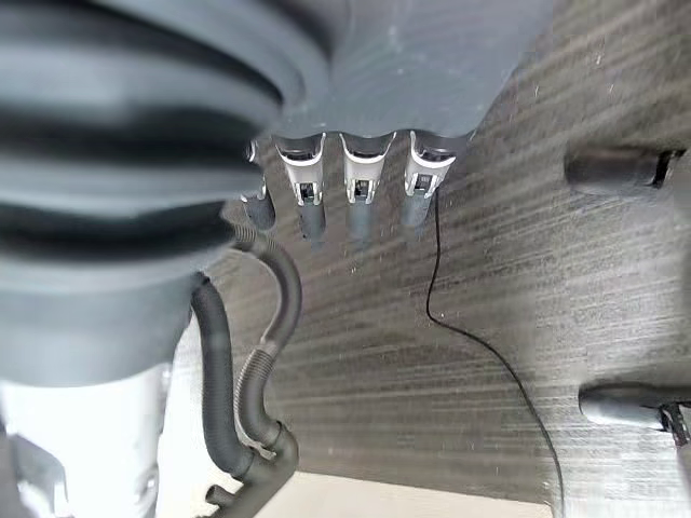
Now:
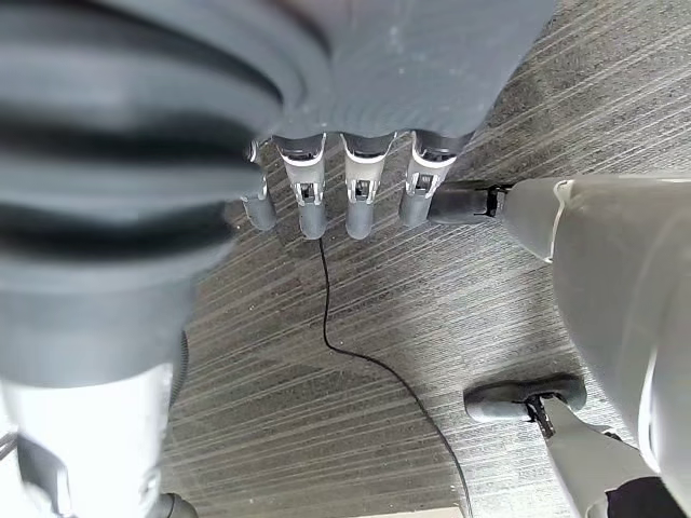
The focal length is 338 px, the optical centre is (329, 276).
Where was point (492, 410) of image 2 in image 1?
[613, 412]
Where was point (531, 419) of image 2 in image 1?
[663, 428]
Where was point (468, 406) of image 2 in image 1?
[582, 403]
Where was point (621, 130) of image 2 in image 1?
out of view
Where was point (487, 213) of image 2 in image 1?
[653, 183]
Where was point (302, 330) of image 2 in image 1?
[402, 298]
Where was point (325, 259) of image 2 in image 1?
[439, 225]
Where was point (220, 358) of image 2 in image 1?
[318, 314]
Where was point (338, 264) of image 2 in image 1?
[452, 232]
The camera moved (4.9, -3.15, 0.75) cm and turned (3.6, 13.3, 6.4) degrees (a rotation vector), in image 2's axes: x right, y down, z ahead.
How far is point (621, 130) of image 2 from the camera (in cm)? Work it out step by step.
In image 1: out of view, so can't triangulate
Depth by eye ≈ 45.8 cm
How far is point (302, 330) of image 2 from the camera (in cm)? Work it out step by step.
In image 1: (402, 298)
Lens distortion: small
Without the rotation = (402, 298) rotated by (-3.6, -13.3, -6.4) degrees = (326, 315)
Parallax in x = 326 - 302 = 24 px
Pixels from centre = 326 - 329 = -3 px
Depth = (focal length · move right - pixels from centre · move ahead) / parallax = (338 · 4.9 - (-3) · 0.75) / 24 = (1656.2 - (-2.25)) / 24 = 1658.45 / 24 = 69.1 cm
